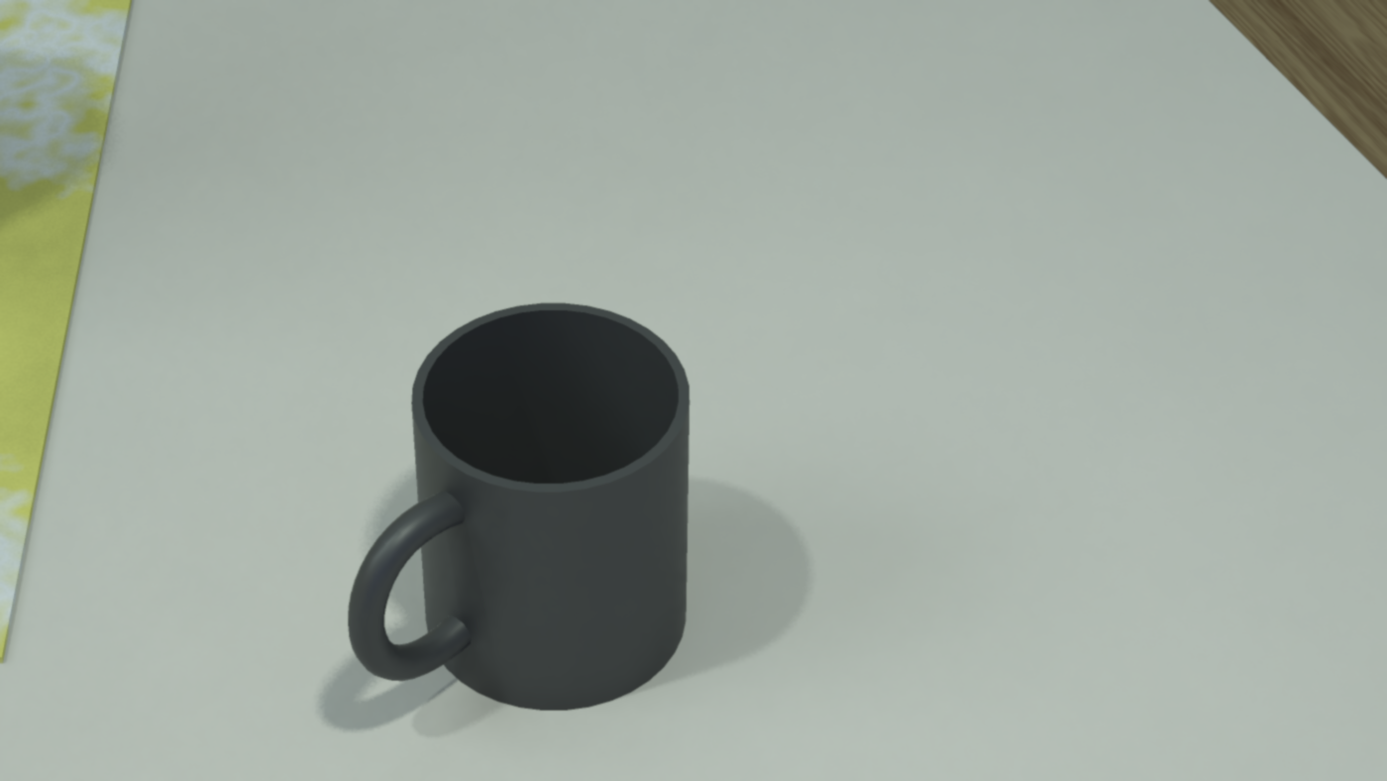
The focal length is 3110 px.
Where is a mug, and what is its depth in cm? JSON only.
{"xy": [540, 552], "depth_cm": 82.4}
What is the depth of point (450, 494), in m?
0.823
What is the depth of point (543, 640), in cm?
84.7
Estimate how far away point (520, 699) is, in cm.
86.5
